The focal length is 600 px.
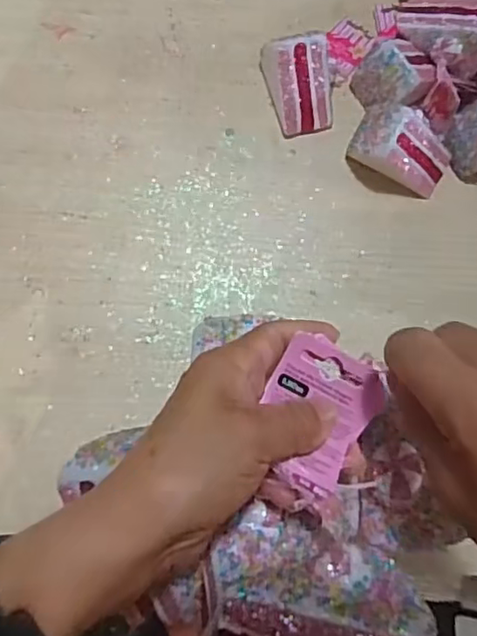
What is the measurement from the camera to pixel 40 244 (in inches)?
21.23

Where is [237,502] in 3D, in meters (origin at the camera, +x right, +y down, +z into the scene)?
(0.000, 0.069, 0.261)

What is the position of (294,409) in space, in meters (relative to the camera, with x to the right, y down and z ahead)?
(0.026, 0.038, 0.289)

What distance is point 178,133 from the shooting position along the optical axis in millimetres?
558

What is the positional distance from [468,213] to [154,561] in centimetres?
43.3

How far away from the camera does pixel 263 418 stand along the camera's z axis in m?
0.276

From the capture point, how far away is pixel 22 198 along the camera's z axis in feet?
1.789

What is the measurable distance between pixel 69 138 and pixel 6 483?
29.5 centimetres

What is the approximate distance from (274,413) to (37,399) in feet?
0.994

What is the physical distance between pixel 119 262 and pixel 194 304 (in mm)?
77

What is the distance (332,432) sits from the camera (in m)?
0.303

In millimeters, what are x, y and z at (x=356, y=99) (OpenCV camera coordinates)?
(120, -222, 571)

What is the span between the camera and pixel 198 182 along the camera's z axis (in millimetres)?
553

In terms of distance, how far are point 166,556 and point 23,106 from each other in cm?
45.1

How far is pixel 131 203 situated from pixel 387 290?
0.809ft

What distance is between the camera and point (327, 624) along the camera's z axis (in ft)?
0.959

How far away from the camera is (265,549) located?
0.337m

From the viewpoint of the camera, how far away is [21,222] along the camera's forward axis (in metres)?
0.542
